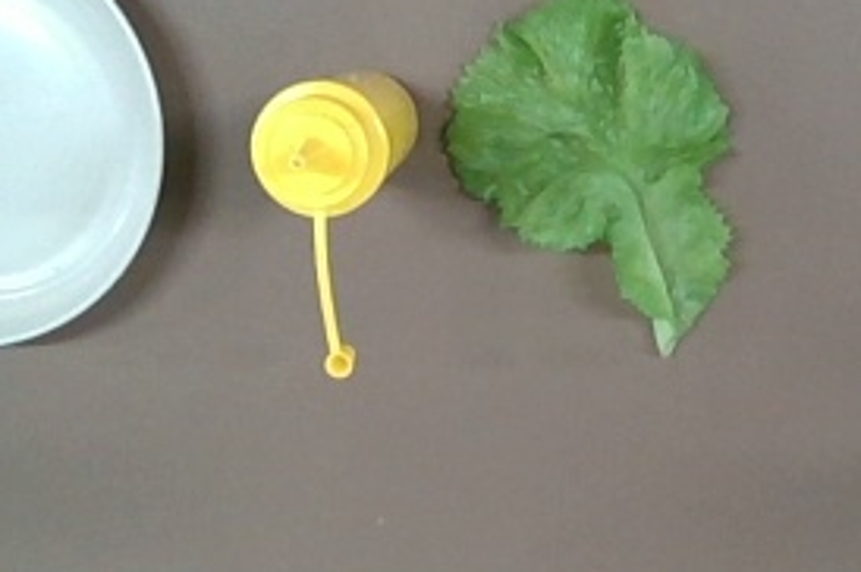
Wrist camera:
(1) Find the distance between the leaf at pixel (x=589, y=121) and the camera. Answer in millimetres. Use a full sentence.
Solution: The leaf at pixel (x=589, y=121) sits 545 millimetres from the camera.
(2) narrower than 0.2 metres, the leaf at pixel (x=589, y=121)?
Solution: yes
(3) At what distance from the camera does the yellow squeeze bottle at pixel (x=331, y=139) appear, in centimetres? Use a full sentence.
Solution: The yellow squeeze bottle at pixel (x=331, y=139) is at a depth of 40.9 centimetres.
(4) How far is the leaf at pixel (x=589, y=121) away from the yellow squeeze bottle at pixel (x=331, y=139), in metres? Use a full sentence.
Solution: A straight line from the leaf at pixel (x=589, y=121) to the yellow squeeze bottle at pixel (x=331, y=139) would be 0.164 metres long.
